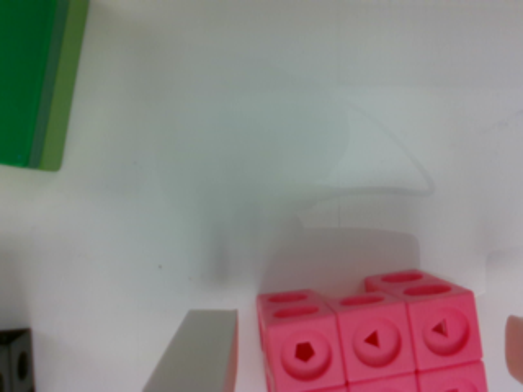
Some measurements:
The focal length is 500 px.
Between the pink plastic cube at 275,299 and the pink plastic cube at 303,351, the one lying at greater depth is the pink plastic cube at 275,299.
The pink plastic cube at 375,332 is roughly 1.9 centimetres across.
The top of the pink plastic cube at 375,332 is 3.7 centimetres above the tabletop.
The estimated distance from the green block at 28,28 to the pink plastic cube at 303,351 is 11.4 centimetres.
